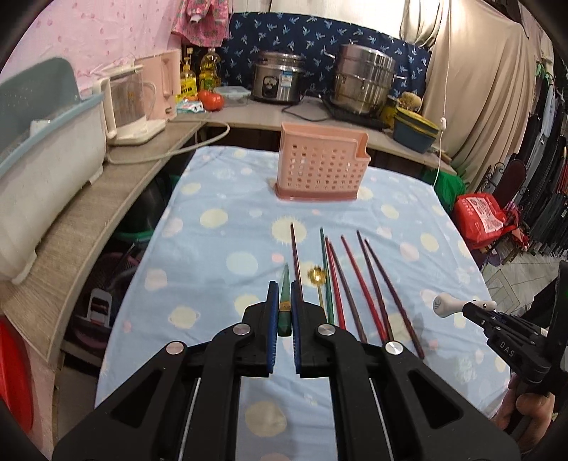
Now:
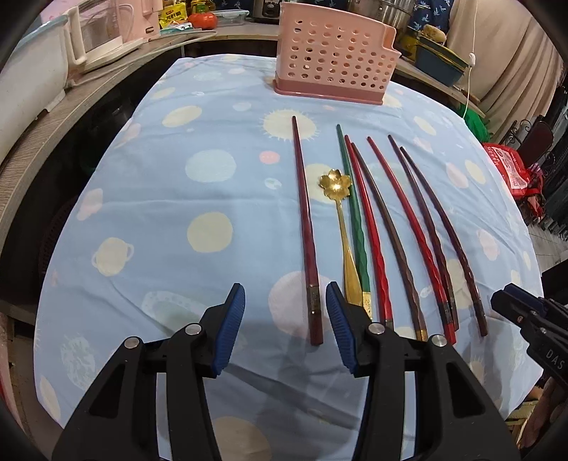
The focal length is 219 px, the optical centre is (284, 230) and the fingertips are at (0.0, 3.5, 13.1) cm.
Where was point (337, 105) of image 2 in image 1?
[321, 208]
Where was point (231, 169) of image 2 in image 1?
[255, 266]
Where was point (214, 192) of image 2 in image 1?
[247, 281]
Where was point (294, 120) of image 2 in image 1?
[291, 227]
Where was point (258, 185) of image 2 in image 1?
[272, 276]
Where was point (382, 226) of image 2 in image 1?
[345, 298]
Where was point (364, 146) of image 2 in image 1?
[338, 243]
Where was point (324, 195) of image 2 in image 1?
[310, 282]
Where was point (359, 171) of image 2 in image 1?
[332, 263]
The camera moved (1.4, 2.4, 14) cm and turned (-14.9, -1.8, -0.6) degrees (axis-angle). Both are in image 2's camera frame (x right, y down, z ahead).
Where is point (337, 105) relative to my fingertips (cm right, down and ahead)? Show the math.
In image 1: (321, 208)
Lens distortion: too large to triangulate
Depth by eye ~ 27.1 cm
Right of the camera ~ 7.6 cm
Down from the camera ~ -17.8 cm
Offset = (right, down, depth) - fingertips = (7.6, -17.8, 27.1) - (0.0, 3.5, 13.1) = (7.6, -21.3, 14.0) cm
Between the fingers? no
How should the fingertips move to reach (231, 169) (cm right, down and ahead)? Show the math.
In image 1: (255, 266)
Lens distortion: too large to triangulate
Depth by eye ~ 18.9 cm
Right of the camera ~ -4.7 cm
Down from the camera ~ -5.5 cm
Offset = (right, down, depth) - fingertips = (-4.7, -5.5, 18.9) - (0.0, 3.5, 13.1) = (-4.7, -9.0, 5.8) cm
Between the fingers? no
